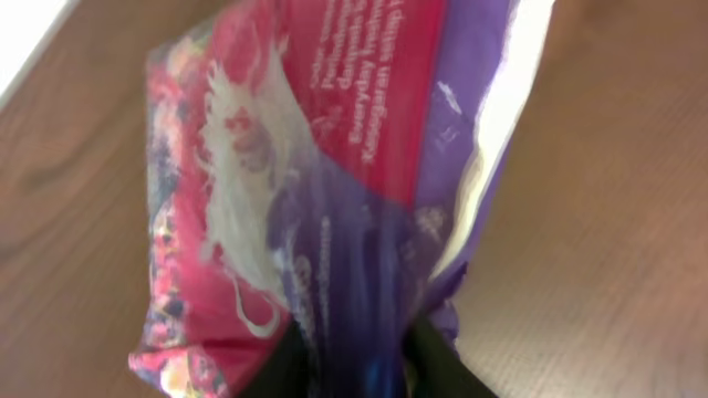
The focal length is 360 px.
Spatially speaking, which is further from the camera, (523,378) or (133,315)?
(133,315)

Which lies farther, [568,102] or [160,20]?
[160,20]

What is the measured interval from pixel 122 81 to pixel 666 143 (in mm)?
386

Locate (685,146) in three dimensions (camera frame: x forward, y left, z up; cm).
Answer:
(21.6, -20.4, 3.1)

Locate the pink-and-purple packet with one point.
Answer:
(331, 166)

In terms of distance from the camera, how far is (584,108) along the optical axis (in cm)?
22.7

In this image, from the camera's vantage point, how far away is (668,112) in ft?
0.719

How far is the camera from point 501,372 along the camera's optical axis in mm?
224

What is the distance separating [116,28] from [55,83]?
69 mm

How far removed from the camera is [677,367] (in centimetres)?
20.9

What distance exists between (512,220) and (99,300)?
12.10 inches

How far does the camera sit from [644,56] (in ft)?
0.732

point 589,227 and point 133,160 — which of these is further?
point 133,160

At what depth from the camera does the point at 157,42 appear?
11.07 inches

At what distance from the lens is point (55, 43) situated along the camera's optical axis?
29.6 centimetres

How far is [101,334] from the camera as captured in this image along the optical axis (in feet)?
0.889

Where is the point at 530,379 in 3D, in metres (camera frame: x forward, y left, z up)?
(0.221, -0.112, -0.114)

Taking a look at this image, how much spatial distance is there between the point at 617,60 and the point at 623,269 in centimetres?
13.2
